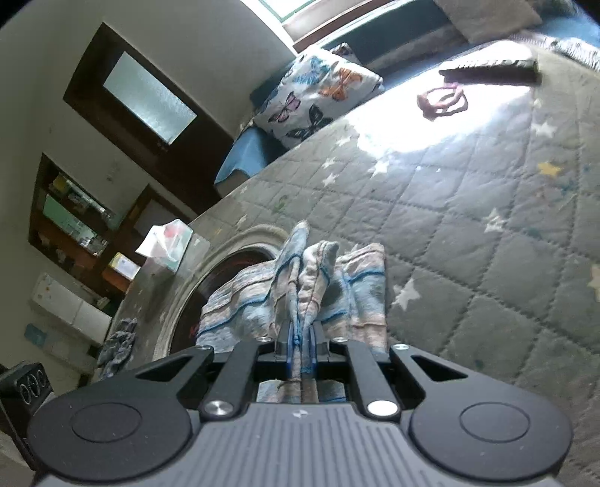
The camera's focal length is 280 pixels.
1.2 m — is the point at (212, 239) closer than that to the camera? Yes.
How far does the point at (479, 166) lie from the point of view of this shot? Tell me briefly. Estimated at 0.204 m.
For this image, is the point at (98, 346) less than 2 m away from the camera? No.
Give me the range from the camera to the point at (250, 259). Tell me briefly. Around 0.375 m.
